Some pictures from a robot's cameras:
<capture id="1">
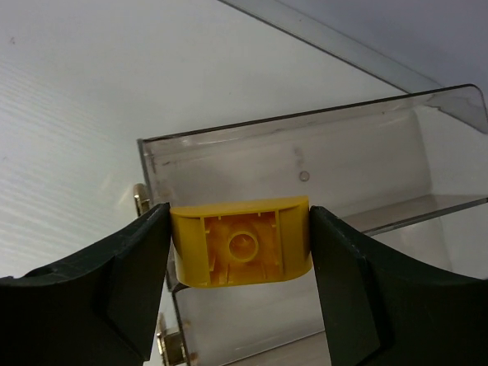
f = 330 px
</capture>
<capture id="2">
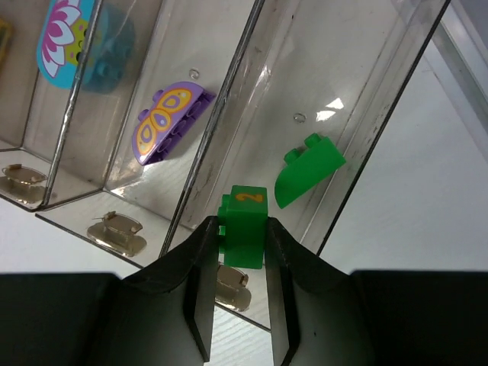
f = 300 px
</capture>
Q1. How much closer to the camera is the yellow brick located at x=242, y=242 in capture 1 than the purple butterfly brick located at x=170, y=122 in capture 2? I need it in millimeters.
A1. 57mm.

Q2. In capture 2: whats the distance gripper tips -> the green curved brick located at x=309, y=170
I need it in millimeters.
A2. 53mm.

